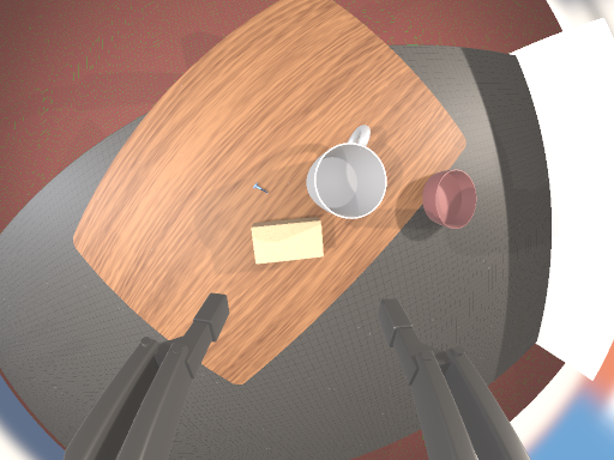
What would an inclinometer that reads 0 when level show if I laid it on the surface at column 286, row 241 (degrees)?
0
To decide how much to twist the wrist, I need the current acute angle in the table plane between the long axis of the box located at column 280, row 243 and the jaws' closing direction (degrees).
6
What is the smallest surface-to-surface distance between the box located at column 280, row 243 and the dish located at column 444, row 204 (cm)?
16
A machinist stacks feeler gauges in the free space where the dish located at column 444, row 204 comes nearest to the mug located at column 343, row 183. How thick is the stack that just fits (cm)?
10
